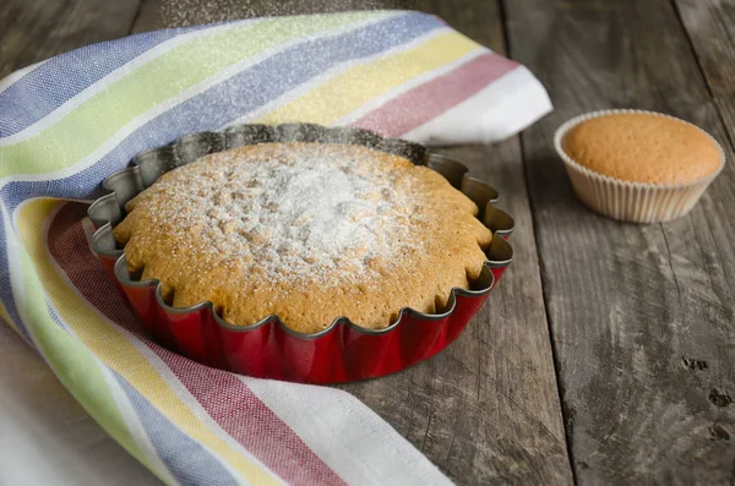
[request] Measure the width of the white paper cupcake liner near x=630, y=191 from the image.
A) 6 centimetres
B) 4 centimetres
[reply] A)
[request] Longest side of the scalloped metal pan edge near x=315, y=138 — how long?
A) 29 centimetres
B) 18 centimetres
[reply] B)
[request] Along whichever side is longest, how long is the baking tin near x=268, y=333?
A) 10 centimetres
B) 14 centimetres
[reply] B)
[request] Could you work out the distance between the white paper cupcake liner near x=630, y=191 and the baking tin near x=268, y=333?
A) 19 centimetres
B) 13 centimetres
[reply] A)
